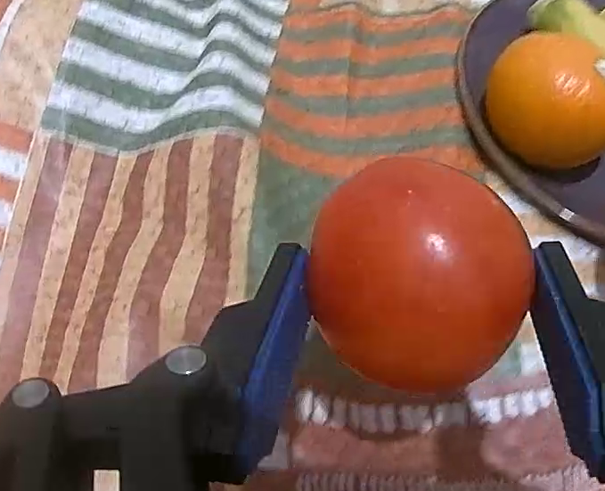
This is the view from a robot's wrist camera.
In the real scene, point 19,290 and point 378,304 are separated by 18.6cm, point to point.
Of the two, point 503,41 and point 378,304, the one nearest the camera is point 378,304.
Between point 531,479 and point 418,29, the lens is nearest to point 531,479.
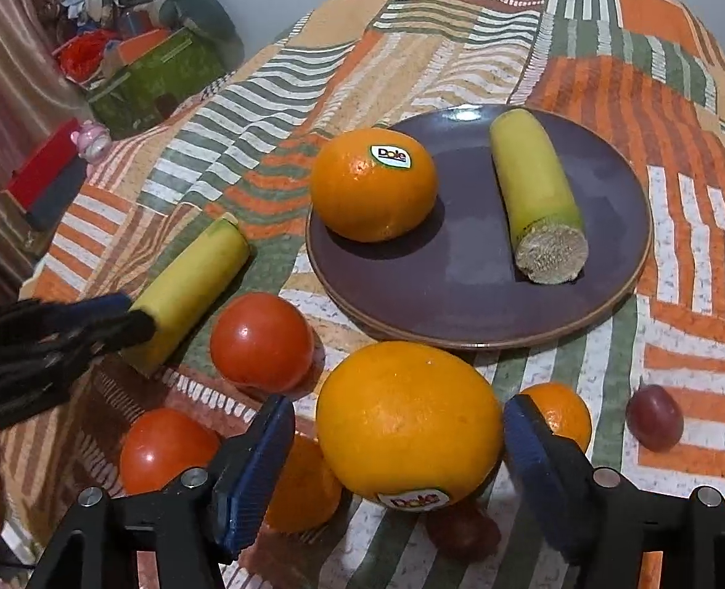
In the real scene, point 325,305 and point 555,304 are separated by 11.0cm, point to point.
Of the two, point 630,382 and point 555,304, the one nearest the camera is point 630,382.
Between point 130,34 and point 325,305, the lens is nearest to point 325,305.
